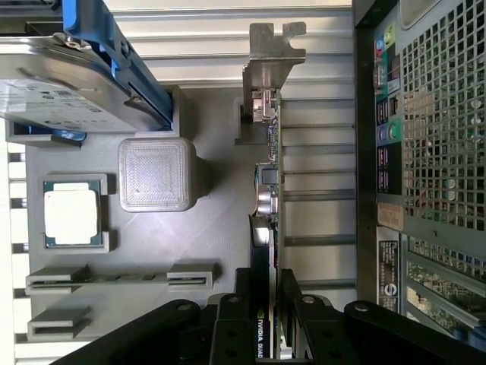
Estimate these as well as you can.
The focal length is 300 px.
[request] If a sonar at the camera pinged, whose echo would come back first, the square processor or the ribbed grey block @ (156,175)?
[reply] the ribbed grey block
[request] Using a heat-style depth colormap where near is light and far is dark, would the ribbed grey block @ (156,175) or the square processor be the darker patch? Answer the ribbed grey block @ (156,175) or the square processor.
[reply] the square processor
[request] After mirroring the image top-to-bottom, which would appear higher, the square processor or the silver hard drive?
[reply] the square processor
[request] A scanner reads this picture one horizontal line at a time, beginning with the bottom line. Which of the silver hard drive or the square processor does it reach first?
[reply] the square processor
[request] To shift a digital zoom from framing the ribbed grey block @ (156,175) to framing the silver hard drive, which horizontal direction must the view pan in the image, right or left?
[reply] left
